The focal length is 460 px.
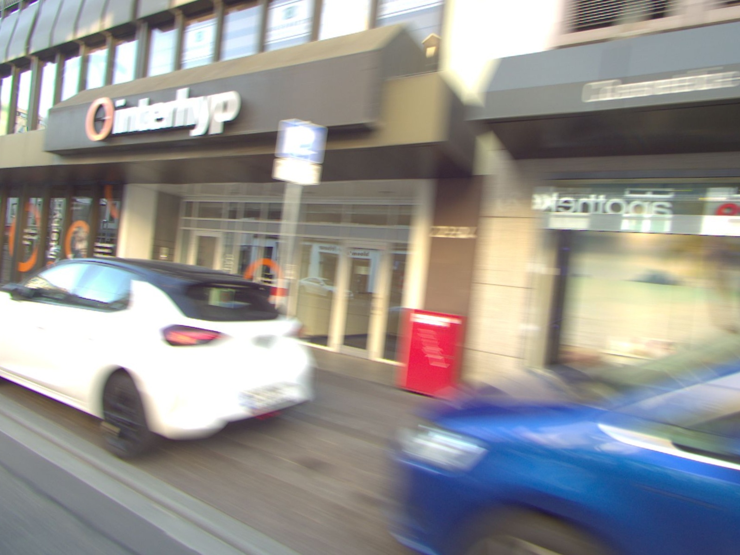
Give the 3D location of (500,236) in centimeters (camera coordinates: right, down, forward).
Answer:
(172, -52, 607)

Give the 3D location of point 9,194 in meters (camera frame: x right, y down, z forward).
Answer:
(-11.15, -2.45, 14.03)

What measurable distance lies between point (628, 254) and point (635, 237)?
21 centimetres

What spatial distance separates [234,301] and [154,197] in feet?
27.5

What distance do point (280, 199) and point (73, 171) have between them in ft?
13.9

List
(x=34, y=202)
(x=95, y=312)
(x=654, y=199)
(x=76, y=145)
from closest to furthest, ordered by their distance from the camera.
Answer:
1. (x=95, y=312)
2. (x=654, y=199)
3. (x=76, y=145)
4. (x=34, y=202)

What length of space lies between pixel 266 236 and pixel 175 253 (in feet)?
10.1

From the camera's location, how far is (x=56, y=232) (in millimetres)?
12298

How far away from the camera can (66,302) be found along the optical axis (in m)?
3.90

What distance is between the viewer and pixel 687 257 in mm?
5468

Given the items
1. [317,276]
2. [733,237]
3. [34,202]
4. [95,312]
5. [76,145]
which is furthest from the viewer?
[34,202]

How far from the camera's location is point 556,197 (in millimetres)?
6540

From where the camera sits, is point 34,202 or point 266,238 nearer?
point 266,238

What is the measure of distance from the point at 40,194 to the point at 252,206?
7484mm

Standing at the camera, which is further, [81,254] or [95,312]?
[81,254]

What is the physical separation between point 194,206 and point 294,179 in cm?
769

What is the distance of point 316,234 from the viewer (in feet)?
31.4

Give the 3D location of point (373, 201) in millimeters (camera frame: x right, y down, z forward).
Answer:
(70, -1411, 8861)

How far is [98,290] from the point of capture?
12.8 ft

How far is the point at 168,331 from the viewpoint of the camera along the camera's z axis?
3.33 m

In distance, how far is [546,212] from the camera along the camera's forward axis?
5.76 metres

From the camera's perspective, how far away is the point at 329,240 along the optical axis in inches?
371
